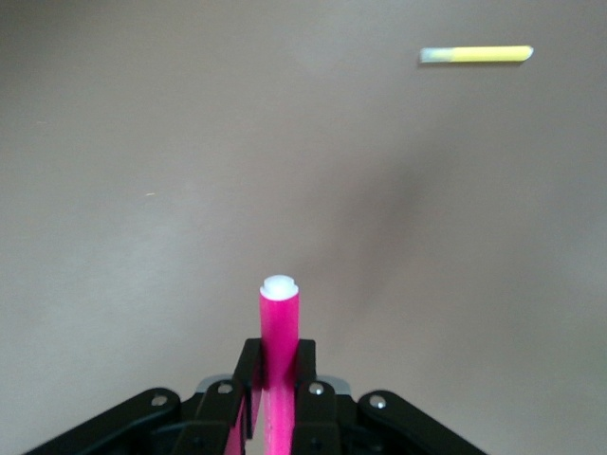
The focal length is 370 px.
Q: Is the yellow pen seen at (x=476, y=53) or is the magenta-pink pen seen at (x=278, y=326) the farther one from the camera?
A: The yellow pen.
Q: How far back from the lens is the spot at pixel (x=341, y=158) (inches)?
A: 17 inches.
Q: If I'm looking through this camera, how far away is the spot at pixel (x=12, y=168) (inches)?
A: 15 inches.
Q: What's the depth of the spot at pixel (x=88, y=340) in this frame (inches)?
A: 16 inches.
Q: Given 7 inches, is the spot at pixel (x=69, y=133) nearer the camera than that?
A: No.
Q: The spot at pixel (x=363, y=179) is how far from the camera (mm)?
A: 428 millimetres.
